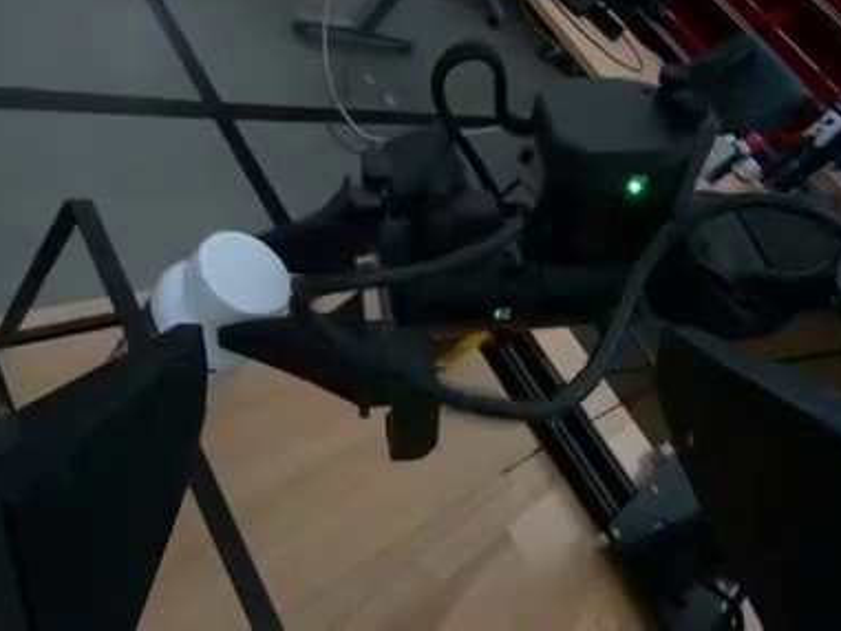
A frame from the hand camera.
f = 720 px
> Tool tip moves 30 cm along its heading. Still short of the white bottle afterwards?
No
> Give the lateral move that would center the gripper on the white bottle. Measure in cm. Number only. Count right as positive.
-8.3
